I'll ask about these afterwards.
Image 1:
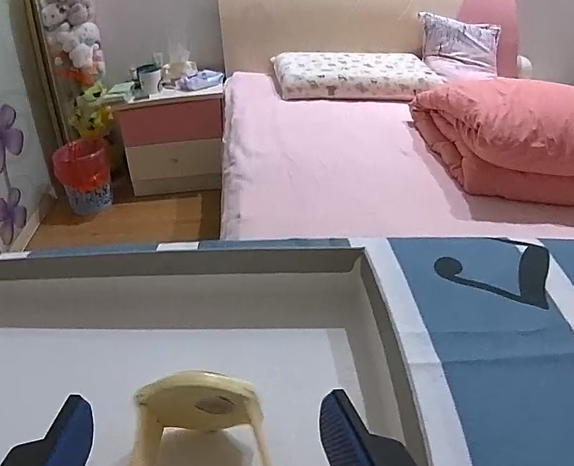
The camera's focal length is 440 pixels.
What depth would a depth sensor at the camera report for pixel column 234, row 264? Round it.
roughly 0.2 metres
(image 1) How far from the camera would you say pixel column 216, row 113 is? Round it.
roughly 1.7 metres
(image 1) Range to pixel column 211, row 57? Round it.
roughly 2.0 metres
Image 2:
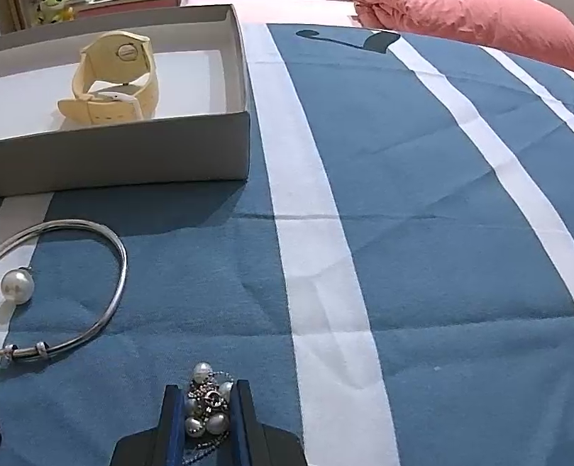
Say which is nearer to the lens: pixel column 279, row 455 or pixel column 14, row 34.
pixel column 279, row 455
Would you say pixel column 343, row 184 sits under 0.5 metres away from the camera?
yep
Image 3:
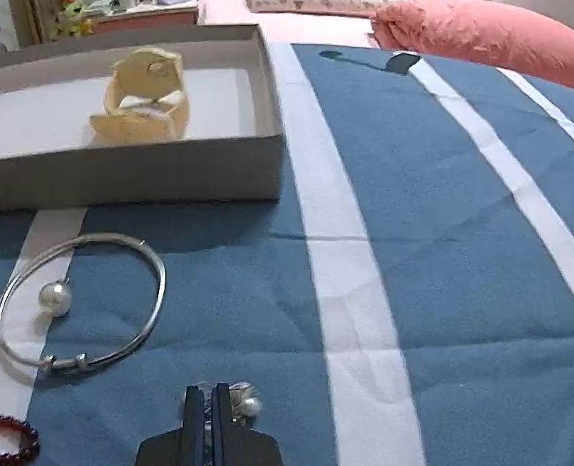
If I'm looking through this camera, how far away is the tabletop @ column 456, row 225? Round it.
roughly 0.2 metres
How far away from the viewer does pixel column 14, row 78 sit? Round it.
roughly 0.3 metres
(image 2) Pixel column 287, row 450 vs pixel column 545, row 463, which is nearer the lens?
pixel column 287, row 450
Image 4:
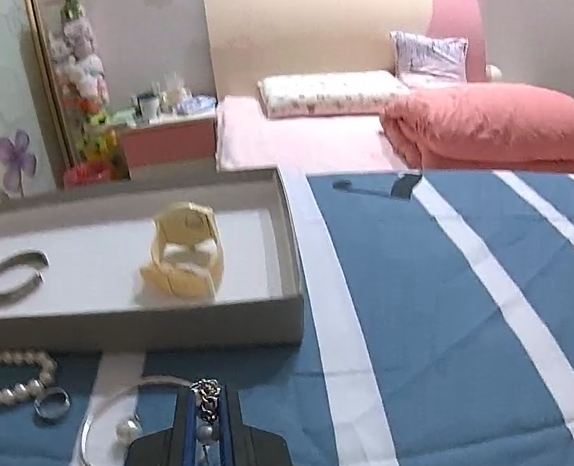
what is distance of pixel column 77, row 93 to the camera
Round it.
roughly 1.9 metres
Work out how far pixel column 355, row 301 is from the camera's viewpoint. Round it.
roughly 0.3 metres
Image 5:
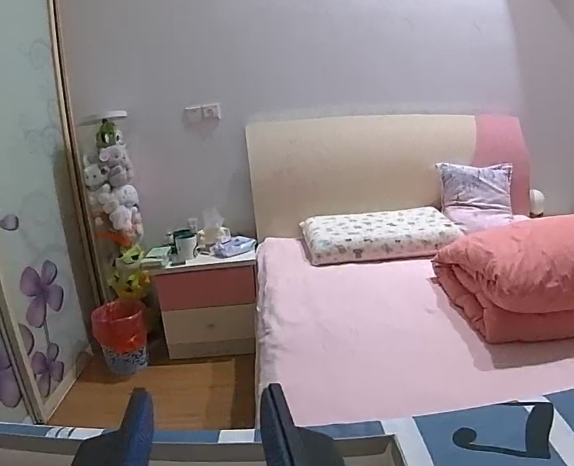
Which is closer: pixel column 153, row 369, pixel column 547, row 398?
pixel column 547, row 398
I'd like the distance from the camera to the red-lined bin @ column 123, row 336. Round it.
roughly 1.8 metres
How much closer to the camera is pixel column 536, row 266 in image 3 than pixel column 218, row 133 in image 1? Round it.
1.6 metres
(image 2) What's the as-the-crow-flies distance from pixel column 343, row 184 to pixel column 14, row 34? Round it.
roughly 0.3 metres
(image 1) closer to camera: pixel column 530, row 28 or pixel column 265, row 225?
pixel column 265, row 225
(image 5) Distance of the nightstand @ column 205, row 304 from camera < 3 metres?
yep
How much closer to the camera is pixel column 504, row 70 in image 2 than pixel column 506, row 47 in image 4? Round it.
1.8 metres
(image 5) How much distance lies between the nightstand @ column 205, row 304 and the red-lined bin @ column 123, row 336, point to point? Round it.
roughly 0.4 metres
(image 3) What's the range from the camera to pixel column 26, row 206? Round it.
roughly 0.2 metres
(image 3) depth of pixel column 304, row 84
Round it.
roughly 0.3 metres
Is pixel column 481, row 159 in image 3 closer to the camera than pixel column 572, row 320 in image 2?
nope
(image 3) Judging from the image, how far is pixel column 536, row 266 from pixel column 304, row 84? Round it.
roughly 0.2 metres
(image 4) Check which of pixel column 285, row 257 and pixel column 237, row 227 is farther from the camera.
pixel column 237, row 227
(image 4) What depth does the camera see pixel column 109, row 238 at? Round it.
roughly 0.4 metres
